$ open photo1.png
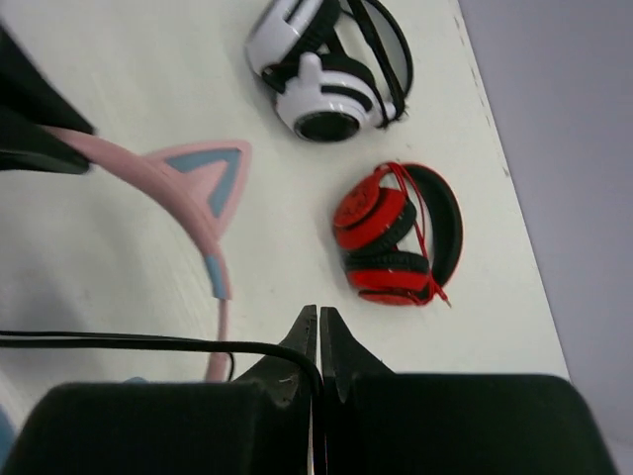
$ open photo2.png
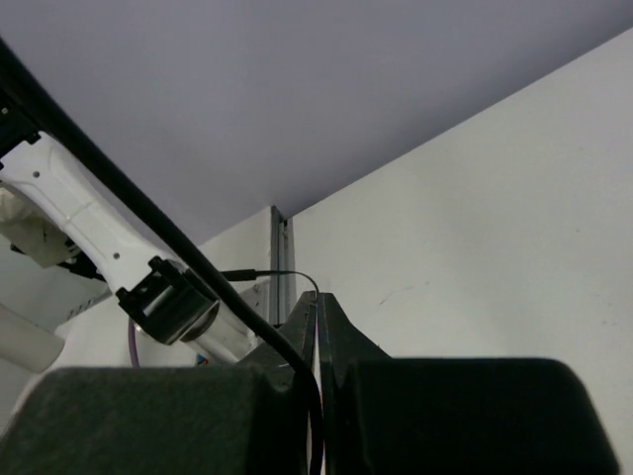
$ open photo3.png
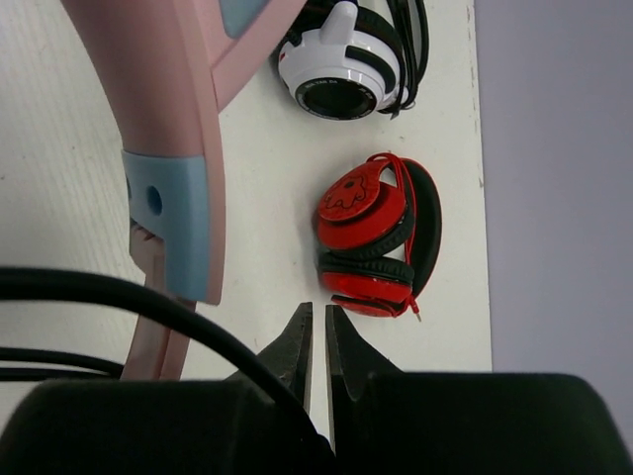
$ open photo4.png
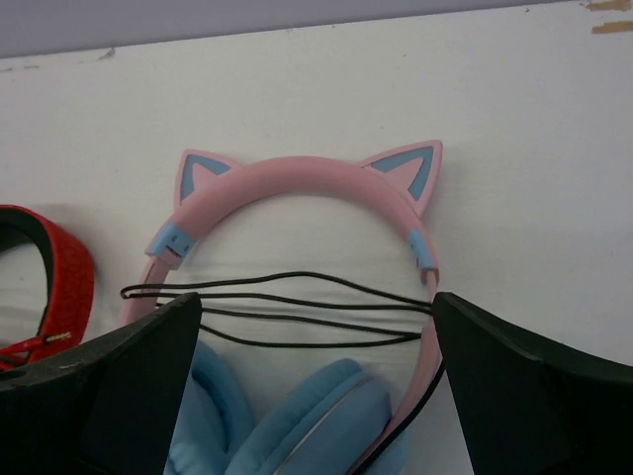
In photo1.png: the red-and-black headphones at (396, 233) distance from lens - 37.7 centimeters
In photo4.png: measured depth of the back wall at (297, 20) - 29.4 centimeters
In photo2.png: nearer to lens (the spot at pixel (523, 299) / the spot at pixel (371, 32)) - the spot at pixel (523, 299)
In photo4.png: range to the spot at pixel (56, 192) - 30.7 centimeters
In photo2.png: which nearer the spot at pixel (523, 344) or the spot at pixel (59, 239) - the spot at pixel (523, 344)
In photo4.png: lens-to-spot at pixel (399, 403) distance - 20.7 centimeters
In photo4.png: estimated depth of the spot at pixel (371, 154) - 25.6 centimeters
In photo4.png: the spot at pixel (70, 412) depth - 7.2 centimeters
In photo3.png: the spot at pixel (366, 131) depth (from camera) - 40.8 centimeters
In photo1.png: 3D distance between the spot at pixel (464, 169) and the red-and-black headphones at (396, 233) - 23.3 centimeters
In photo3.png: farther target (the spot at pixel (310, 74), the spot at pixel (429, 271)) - the spot at pixel (429, 271)
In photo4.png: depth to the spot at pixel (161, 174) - 29.0 centimeters
